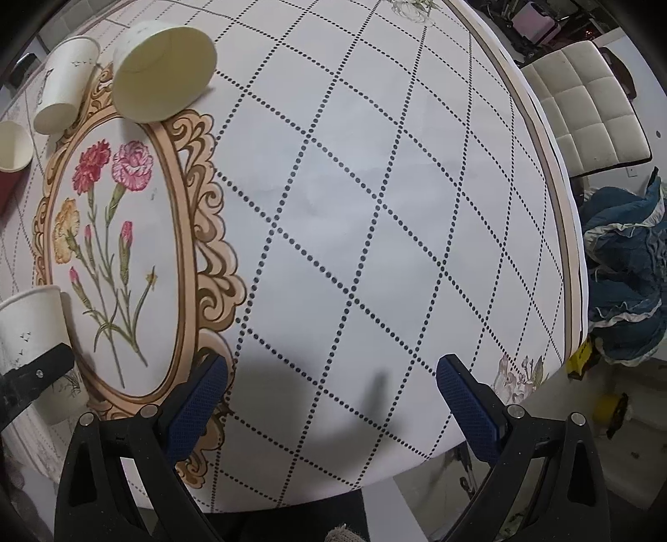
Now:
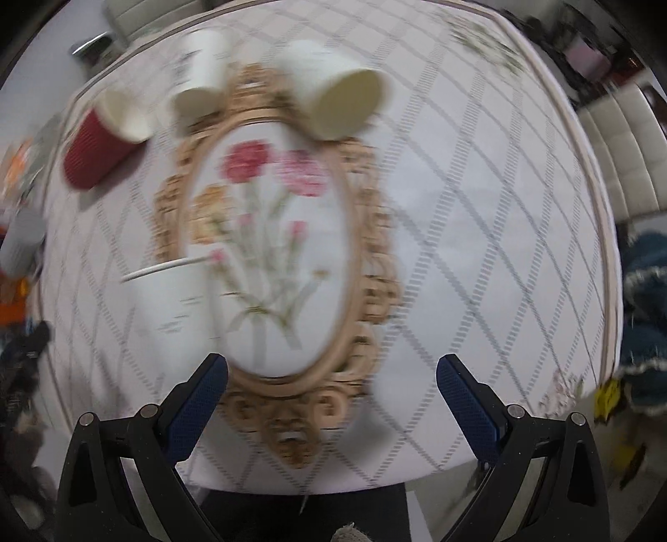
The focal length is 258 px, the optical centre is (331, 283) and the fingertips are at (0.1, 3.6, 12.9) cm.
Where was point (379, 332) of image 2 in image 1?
[230, 339]
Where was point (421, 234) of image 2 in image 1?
[270, 206]
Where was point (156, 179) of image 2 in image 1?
[34, 204]
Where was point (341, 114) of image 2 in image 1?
[159, 89]
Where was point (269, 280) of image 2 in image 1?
[109, 293]
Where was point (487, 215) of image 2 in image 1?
[370, 169]
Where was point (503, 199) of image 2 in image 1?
[398, 146]
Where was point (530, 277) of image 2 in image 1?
[448, 243]
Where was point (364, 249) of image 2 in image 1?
[197, 239]
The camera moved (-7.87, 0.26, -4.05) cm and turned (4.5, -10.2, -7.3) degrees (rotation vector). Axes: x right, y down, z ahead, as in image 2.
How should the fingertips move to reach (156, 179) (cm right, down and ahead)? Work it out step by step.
In image 1: (34, 204)
Lens distortion: too large to triangulate
Depth by eye ≈ 19.8 cm
Right of the camera ≈ -17.4 cm
Down from the camera ≈ -10.3 cm
Offset = (right, down, depth) - fingertips = (-17.4, -10.3, 19.8) - (0.1, 3.6, 12.9) = (-17.5, -13.9, 6.9) cm
Between the fingers? no
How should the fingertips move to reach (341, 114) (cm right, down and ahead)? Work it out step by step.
In image 1: (159, 89)
Lens distortion: too large to triangulate
Depth by eye ≈ 16.6 cm
Right of the camera ≈ 0.8 cm
Down from the camera ≈ -12.8 cm
Offset = (right, down, depth) - fingertips = (0.8, -12.8, 16.6) - (0.1, 3.6, 12.9) = (0.7, -16.4, 3.7) cm
Between the fingers? no
